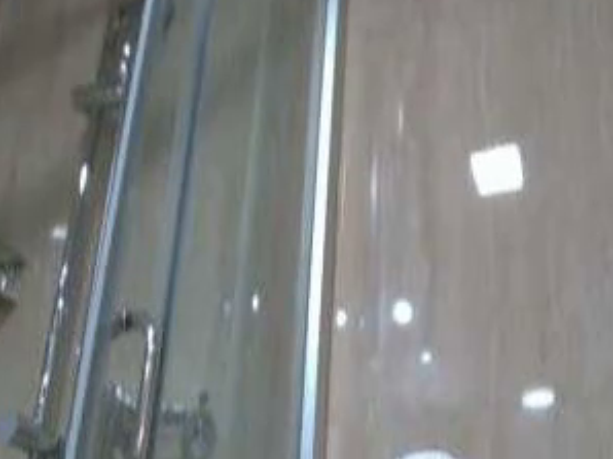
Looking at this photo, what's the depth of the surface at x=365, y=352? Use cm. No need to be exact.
Looks like 108 cm.
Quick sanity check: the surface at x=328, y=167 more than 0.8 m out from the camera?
Yep
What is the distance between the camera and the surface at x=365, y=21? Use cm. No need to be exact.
The depth is 132 cm.
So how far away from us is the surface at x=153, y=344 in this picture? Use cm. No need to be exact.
Maybe 74 cm.
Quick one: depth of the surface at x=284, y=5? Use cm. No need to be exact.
Roughly 118 cm.
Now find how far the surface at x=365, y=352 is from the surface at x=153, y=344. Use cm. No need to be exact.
Best guess: 43 cm.
